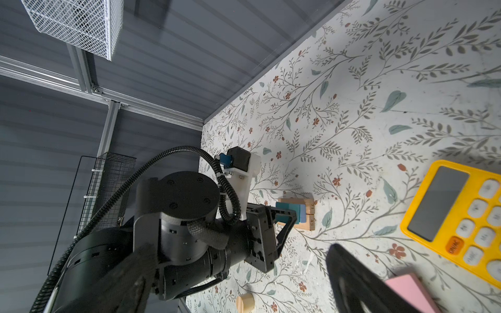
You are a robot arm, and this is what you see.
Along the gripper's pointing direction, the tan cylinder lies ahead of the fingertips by 6 inches.
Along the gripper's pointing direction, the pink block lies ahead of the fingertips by 2 inches.
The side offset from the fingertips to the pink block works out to 7 inches to the right.
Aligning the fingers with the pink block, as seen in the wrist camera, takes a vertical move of 5 inches down.
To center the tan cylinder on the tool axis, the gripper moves 0 inches to the right and 14 inches down.
